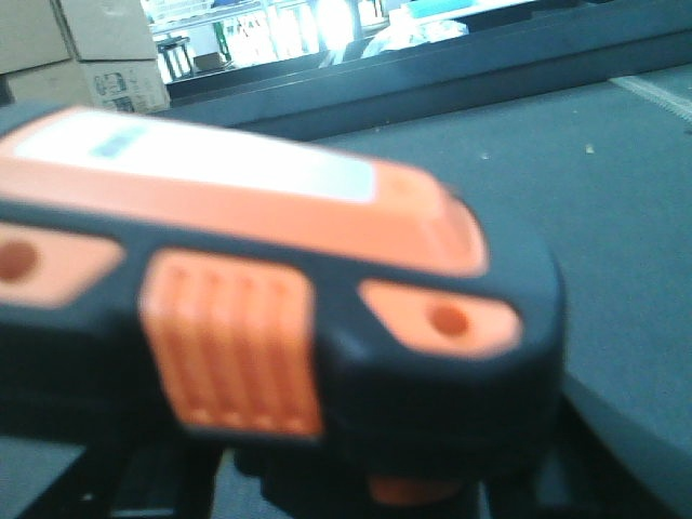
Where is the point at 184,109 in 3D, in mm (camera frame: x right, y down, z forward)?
(-220, -182, 739)

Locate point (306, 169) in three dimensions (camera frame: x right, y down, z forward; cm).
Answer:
(-0.6, -1.1, 8.3)

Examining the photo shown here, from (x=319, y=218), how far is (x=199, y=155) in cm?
2.3

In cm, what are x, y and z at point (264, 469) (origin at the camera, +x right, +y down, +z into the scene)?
(-1.2, 3.3, 7.7)

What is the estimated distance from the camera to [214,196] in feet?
0.231

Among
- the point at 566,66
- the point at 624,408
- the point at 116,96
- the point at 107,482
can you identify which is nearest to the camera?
the point at 107,482

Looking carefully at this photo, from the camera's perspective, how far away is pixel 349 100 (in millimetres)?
704

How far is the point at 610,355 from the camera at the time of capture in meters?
0.278

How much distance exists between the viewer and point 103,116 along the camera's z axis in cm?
8.9

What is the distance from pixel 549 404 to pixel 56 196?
0.066m

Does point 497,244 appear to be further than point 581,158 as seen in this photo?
No

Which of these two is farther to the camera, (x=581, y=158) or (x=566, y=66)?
(x=566, y=66)

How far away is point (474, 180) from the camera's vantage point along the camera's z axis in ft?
1.650

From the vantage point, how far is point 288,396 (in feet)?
0.207

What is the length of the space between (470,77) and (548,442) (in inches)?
26.01

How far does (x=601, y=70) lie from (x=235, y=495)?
646 millimetres

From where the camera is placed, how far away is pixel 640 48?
25.74 inches

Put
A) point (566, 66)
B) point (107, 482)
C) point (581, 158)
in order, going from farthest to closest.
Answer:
point (566, 66), point (581, 158), point (107, 482)

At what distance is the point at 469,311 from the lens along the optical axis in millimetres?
64

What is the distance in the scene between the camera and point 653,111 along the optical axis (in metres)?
0.552

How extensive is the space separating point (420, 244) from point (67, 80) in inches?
32.15

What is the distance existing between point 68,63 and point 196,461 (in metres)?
0.797
